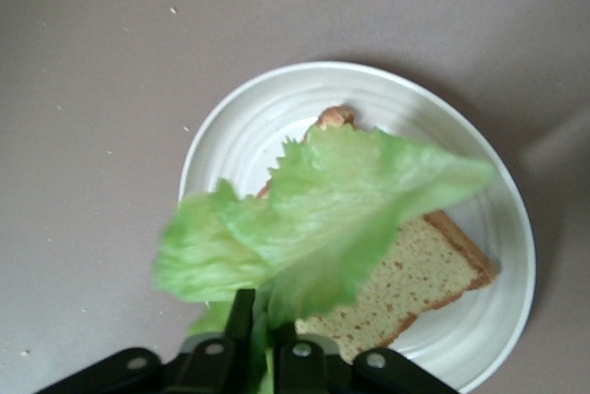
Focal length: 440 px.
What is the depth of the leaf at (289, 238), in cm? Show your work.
Physical size ≈ 12.0 cm
Opposite edges: (183, 299), (444, 150)
Size in pixels = sqrt((444 - 183)^2 + (299 - 150)^2) = 301 px
Distance = focal length * physical size / size in pixels = 440 * 12.0 / 301 = 17.5 cm
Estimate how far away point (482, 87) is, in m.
0.21
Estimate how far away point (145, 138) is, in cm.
31.3
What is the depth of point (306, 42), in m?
0.24
